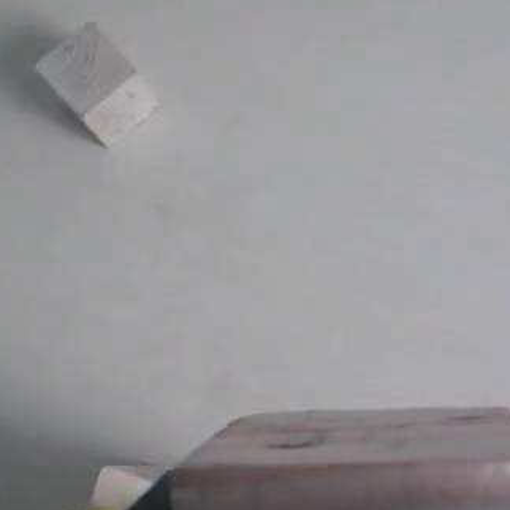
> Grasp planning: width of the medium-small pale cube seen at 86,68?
Probably around 1.5 inches.
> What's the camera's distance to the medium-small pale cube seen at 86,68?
16.0 inches or so.
